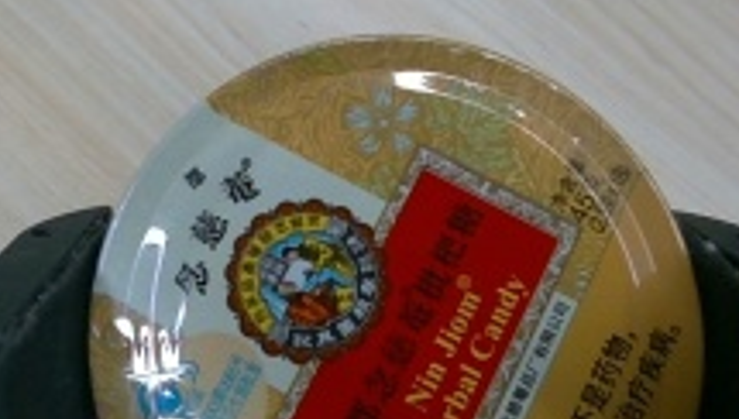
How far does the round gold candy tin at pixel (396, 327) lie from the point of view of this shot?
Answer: 7.5 cm.
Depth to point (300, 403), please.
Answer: 7.3 cm.
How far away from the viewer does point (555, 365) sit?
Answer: 7.6 cm.
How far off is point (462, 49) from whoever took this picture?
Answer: 7.9 cm.
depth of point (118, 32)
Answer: 17.2 cm.
